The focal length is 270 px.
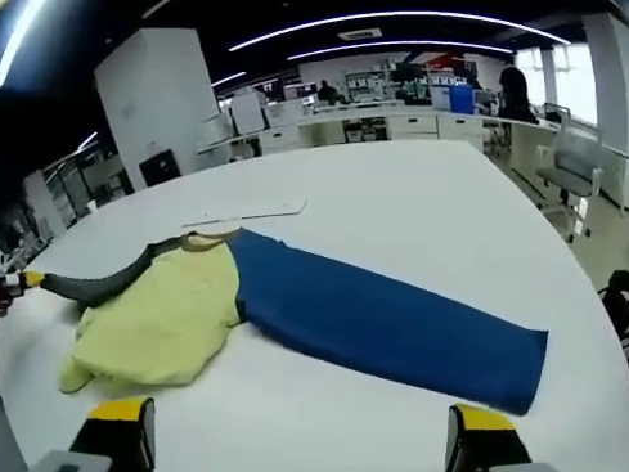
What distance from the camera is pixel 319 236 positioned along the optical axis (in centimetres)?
40.5

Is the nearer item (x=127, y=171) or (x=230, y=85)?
(x=127, y=171)

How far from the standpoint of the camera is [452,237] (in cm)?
34.0

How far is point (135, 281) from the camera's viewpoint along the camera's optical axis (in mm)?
392

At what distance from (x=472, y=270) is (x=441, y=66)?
22.504 feet

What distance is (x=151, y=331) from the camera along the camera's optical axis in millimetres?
254

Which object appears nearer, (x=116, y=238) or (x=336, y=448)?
(x=336, y=448)

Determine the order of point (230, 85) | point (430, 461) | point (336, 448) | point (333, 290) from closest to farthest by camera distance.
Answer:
point (430, 461), point (336, 448), point (333, 290), point (230, 85)

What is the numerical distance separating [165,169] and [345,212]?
259.3 cm

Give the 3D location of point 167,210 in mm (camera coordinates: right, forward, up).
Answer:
(-448, 754, 93)

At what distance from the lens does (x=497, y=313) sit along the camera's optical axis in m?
0.214

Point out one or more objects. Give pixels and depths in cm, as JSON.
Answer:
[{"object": "white worktop", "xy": [412, 206], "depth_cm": 44.2}, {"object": "garment", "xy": [257, 302], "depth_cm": 27.9}]

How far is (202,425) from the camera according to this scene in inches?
6.57

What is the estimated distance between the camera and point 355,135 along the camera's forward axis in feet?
15.111

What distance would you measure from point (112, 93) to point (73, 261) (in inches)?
114.65

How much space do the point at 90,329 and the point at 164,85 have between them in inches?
124.56

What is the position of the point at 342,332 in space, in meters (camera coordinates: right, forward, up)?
(0.026, 0.233, -0.086)

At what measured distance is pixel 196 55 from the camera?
266.4 cm
